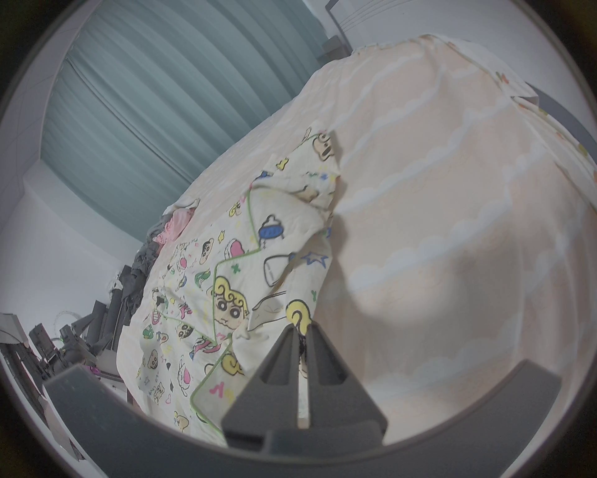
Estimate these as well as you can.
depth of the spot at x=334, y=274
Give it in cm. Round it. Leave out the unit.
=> 13
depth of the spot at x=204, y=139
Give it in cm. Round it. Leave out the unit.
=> 114
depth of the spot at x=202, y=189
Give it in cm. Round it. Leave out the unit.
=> 73
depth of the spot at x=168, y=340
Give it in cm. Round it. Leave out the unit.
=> 22
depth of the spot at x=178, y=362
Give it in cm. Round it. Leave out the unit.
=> 18
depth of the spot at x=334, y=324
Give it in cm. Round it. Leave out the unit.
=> 11
